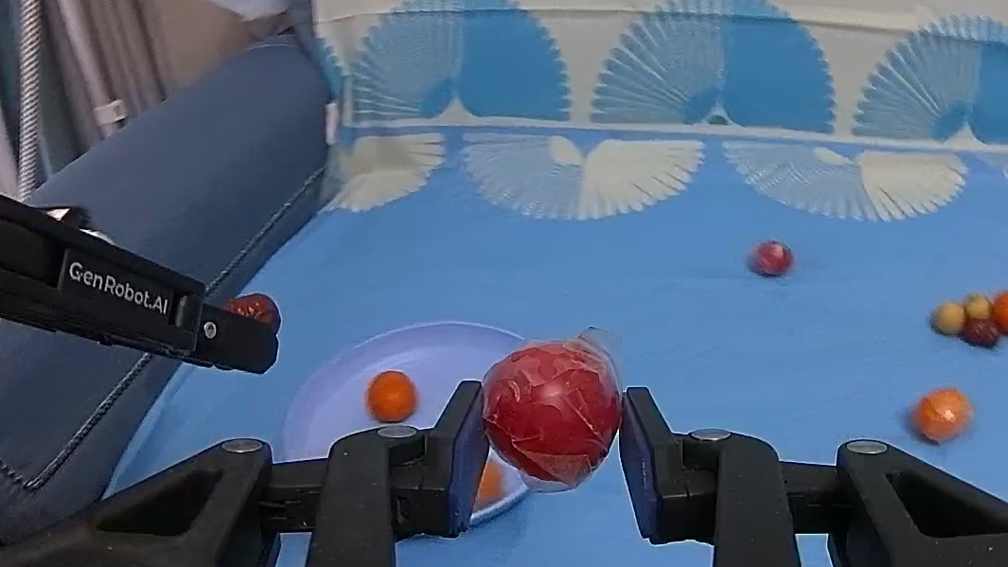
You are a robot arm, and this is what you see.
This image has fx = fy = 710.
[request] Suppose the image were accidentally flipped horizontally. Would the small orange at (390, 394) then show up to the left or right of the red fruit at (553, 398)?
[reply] right
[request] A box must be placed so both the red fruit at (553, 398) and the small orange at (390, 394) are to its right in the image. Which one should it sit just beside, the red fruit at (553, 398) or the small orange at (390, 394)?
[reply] the small orange
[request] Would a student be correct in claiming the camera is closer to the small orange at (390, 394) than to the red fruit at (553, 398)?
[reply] no
